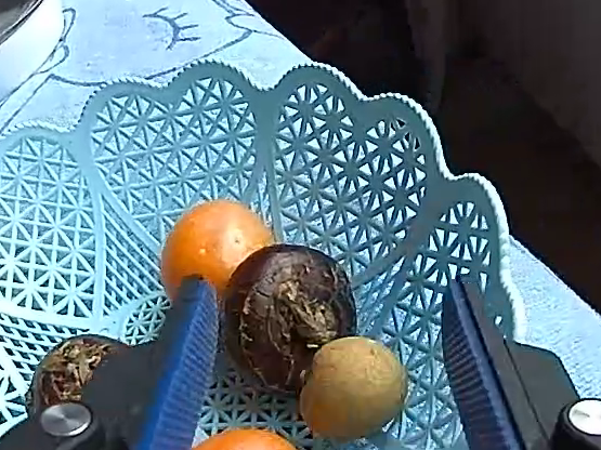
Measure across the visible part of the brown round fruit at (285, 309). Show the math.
Physical size ~ 3.9 cm
Edge pixels: (239, 361), (331, 259)
Size in pixels = sqrt((331 - 239)**2 + (361 - 259)**2) = 137 px
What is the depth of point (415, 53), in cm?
127.3
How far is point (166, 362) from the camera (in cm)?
9.5
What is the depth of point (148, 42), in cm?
38.1
